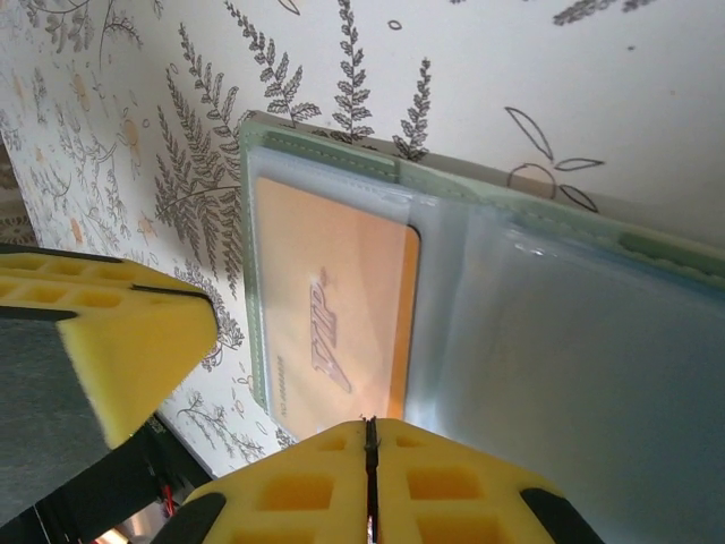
The estimated depth of the tan-orange credit card from the camera is 4 in.
Seen from the wrist camera, the tan-orange credit card sits off the gripper axis vertically, at 1 in up.
